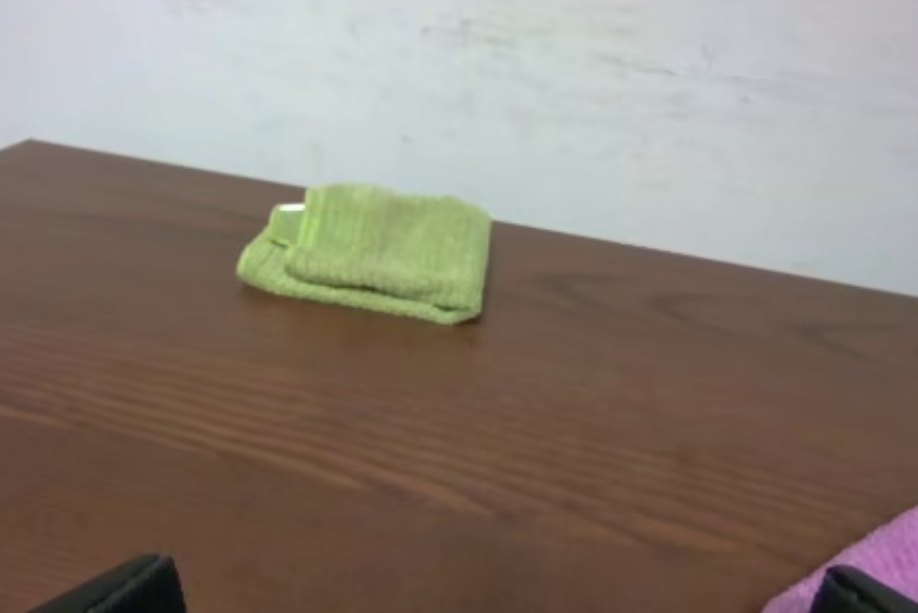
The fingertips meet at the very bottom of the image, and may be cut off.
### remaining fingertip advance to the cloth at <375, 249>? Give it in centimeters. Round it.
39 cm.

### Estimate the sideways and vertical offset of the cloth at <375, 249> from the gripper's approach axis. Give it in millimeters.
Left 82 mm, down 74 mm.

